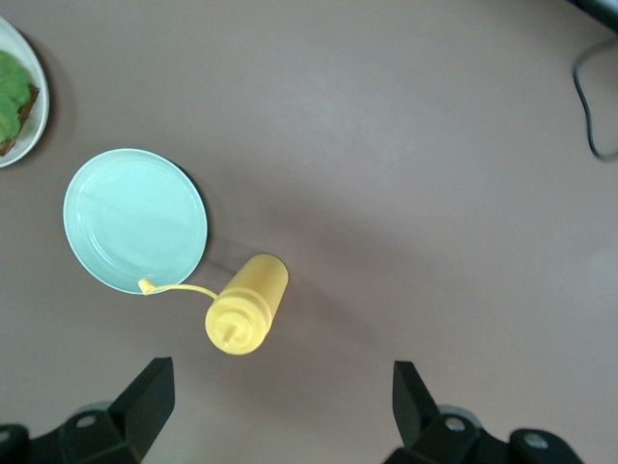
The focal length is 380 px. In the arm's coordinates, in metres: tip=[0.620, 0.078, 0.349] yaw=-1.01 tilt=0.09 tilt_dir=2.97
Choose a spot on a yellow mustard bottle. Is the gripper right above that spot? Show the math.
Yellow mustard bottle: at (245, 307)
Where the gripper would land: (316, 230)
Gap right in the picture: about -0.063 m
Gap up in the picture: about -0.048 m
Picture right, in the arm's axes = (cos(yaw), sin(yaw)) = (cos(-1.01), sin(-1.01)) = (0.532, -0.847)
Picture up, in the arm's axes = (-sin(yaw), cos(yaw)) = (0.847, 0.532)
Move = gap right * picture right + gap up * picture up = -0.063 * (0.532, -0.847) + (-0.048) * (0.847, 0.532) = (-0.074, 0.028) m
New position = tip + move = (0.620, 0.078) + (-0.074, 0.028) = (0.546, 0.106) m
Length of the move = sqrt((-0.074)^2 + 0.028^2) = 0.079 m
Lined up (within 0.02 m)? 0.079 >= 0.02, so no
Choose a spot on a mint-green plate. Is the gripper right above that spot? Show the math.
Mint-green plate: at (136, 231)
Where the gripper would land: (316, 230)
Gap right in the picture: about -0.250 m
Gap up in the picture: about 0.000 m
Picture right, in the arm's axes = (cos(yaw), sin(yaw)) = (cos(-1.01), sin(-1.01)) = (0.532, -0.847)
Picture up, in the arm's axes = (-sin(yaw), cos(yaw)) = (0.847, 0.532)
Move = gap right * picture right + gap up * picture up = -0.250 * (0.532, -0.847) + 0.000 * (0.847, 0.532) = (-0.133, 0.212) m
New position = tip + move = (0.620, 0.078) + (-0.133, 0.212) = (0.487, 0.290) m
Length of the move = sqrt((-0.133)^2 + 0.212^2) = 0.250 m
Lined up (within 0.02 m)? 0.250 >= 0.02, so no
